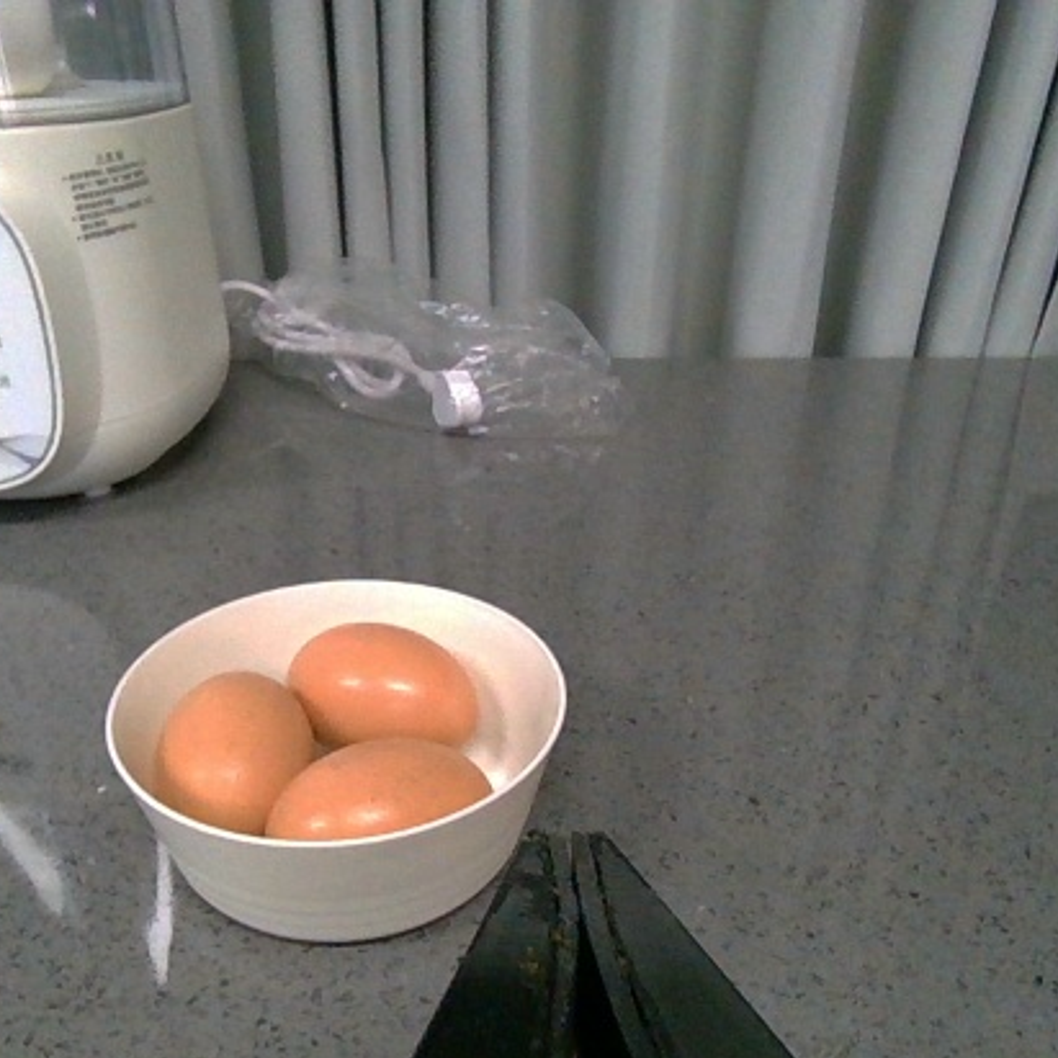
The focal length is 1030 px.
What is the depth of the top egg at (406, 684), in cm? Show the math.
True size ≈ 5.2 cm
Edges: (289, 684), (472, 684)
Size in the image = 472 - 289 = 183 px
Depth = focal length × true size / size in the image = 1030 × 5.2 / 183 = 29.3 cm
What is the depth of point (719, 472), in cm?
51.7
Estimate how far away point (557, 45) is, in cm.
60.7
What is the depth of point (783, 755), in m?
0.316
